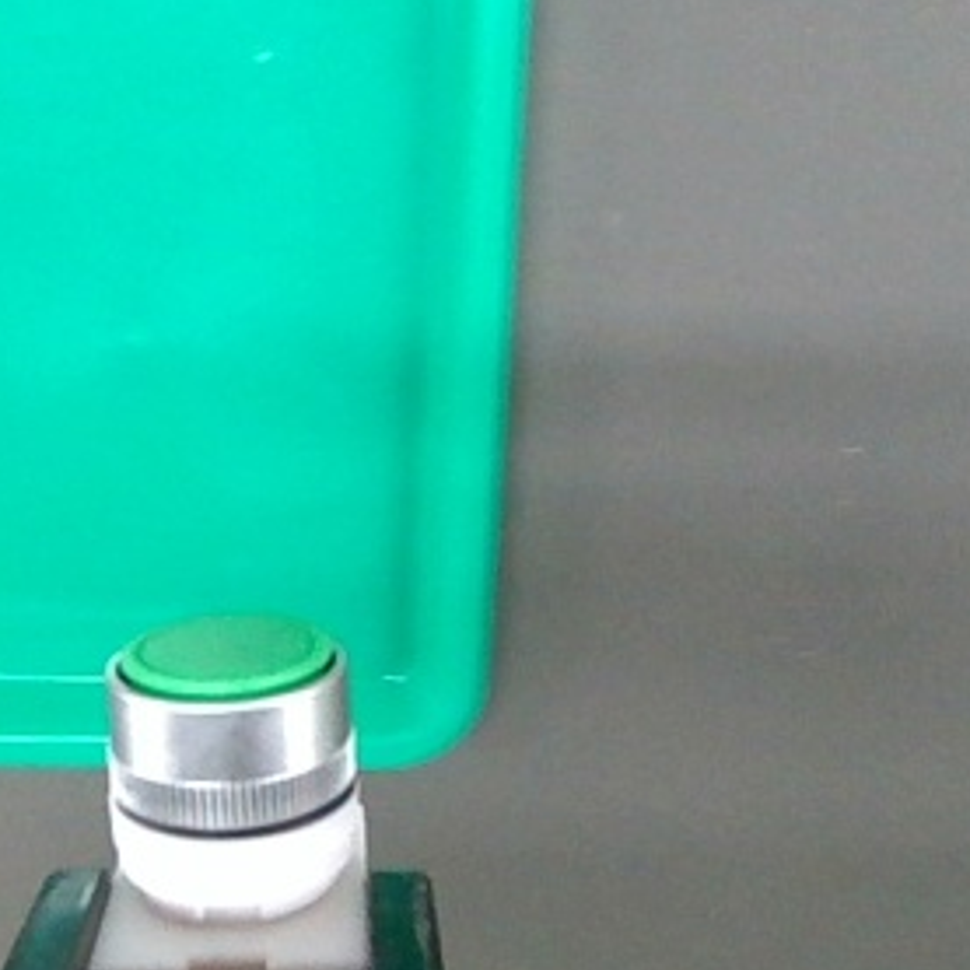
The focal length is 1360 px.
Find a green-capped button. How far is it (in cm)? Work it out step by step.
Location: (218, 660)
Edges: (120, 658), (334, 658)
Span in pixels = 334 - 120 = 214 px
Actual span ≈ 2.4 cm
Distance from the camera = focal length × actual span / span in pixels = 1360 × 2.4 / 214 = 15.3 cm
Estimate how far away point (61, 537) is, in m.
0.52
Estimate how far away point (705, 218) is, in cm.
49.0
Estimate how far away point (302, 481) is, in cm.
51.7
